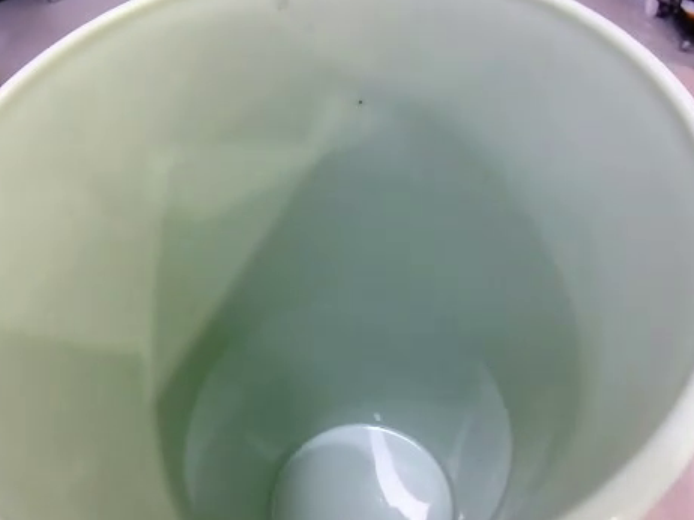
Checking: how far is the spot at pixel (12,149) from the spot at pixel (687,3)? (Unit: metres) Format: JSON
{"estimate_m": 2.677}
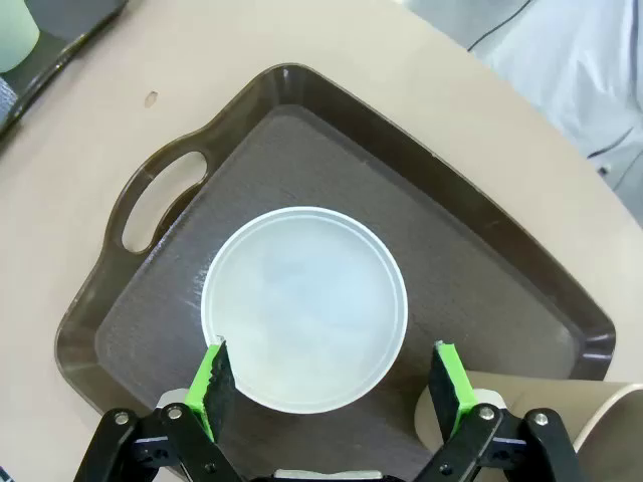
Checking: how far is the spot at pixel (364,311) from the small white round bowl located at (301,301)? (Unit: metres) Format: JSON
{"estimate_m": 0.039}
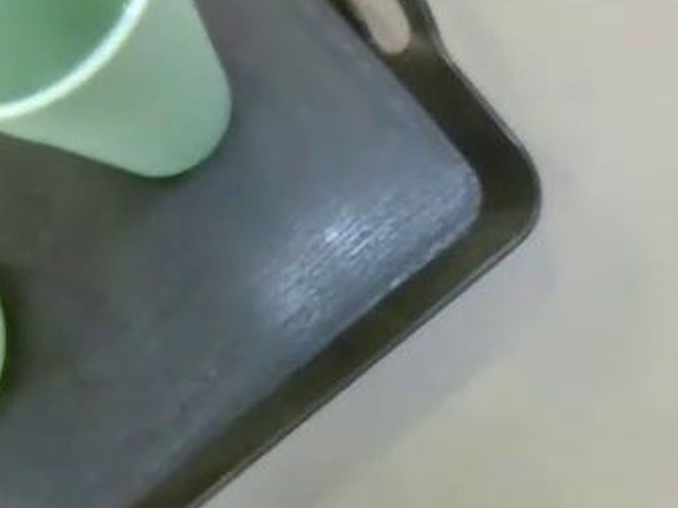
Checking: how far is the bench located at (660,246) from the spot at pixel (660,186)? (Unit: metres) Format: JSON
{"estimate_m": 0.032}
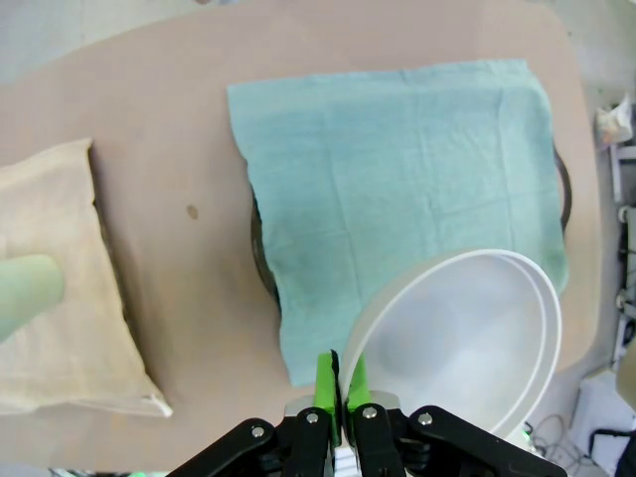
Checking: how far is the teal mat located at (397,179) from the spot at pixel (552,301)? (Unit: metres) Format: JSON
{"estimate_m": 0.287}
